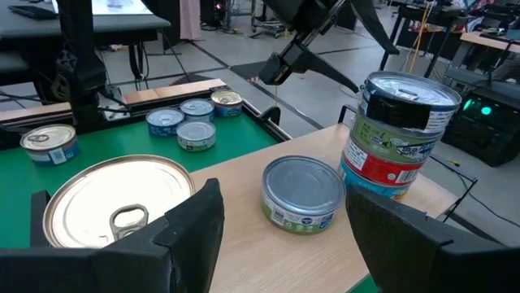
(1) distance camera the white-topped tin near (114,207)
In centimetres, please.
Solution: 16.3cm
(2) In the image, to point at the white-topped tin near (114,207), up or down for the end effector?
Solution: down
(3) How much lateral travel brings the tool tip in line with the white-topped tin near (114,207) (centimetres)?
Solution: left: 10.4cm
